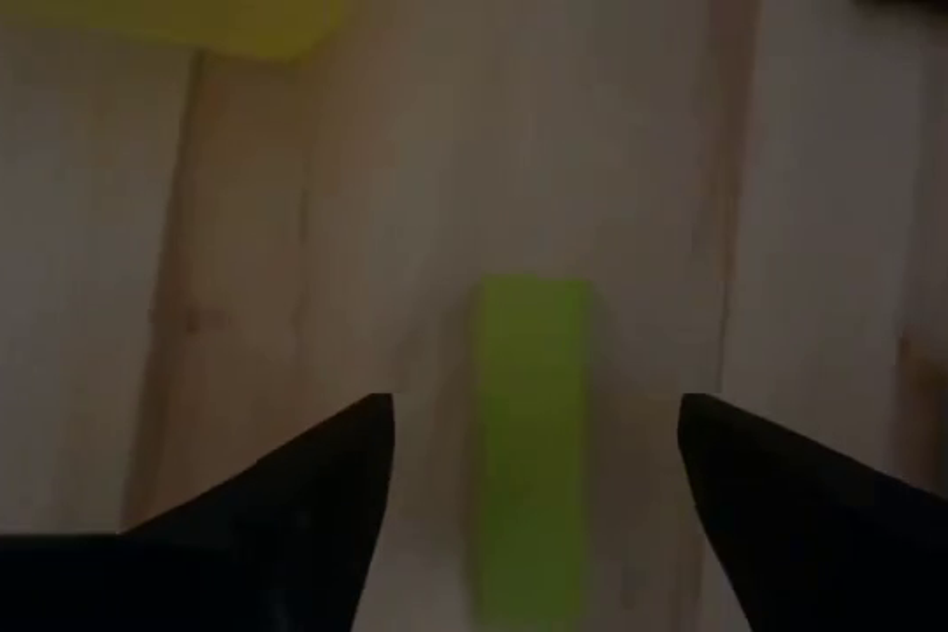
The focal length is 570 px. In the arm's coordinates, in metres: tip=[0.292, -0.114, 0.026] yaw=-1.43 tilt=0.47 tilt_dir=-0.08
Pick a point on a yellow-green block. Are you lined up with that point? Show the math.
Yellow-green block: at (534, 438)
Spot straight below the gripper: (518, 414)
Error right in the picture: about 0.003 m
Error up in the picture: about -0.006 m
Picture right, in the arm's axes = (cos(yaw), sin(yaw)) = (cos(-1.43), sin(-1.43)) = (0.140, -0.990)
Picture up, in the arm's axes = (-sin(yaw), cos(yaw)) = (0.990, 0.140)
Move = error right * picture right + error up * picture up = 0.003 * (0.140, -0.990) + (-0.006) * (0.990, 0.140) = (-0.006, -0.004) m
Goal = tip + move = (0.292, -0.114) + (-0.006, -0.004) = (0.286, -0.118) m
Distance to move = sqrt((-0.006)^2 + (-0.004)^2) = 0.007 m
Lined up (within 0.02 m)? 0.007 < 0.02, so yes
